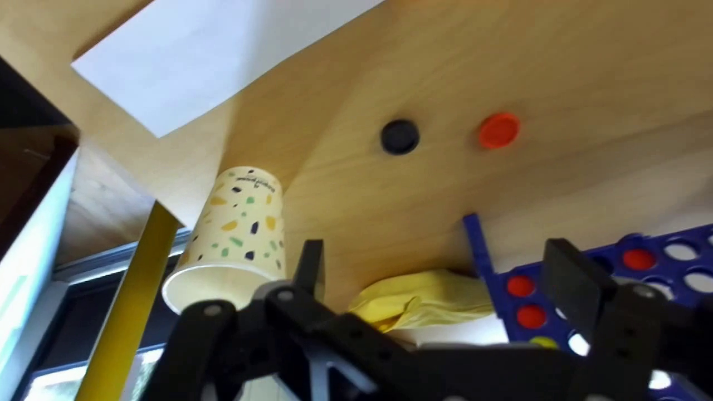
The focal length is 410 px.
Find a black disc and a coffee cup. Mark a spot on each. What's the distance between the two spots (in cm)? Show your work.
Black disc: at (400, 137), depth ≈ 32.5 cm
Coffee cup: at (240, 228), depth ≈ 29.6 cm
Offset in the image plane ≈ 13.8 cm
Depth offset = 32.5 − 29.6 = 2.9 cm
Straight-line distance = √(offset in the image plane² + depth offset²) = √(13.8² + 2.9²) = 14.1 cm
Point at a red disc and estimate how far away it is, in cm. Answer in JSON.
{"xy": [499, 130], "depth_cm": 32.7}
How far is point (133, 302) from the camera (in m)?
0.717
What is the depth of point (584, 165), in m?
0.370
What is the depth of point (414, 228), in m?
0.425
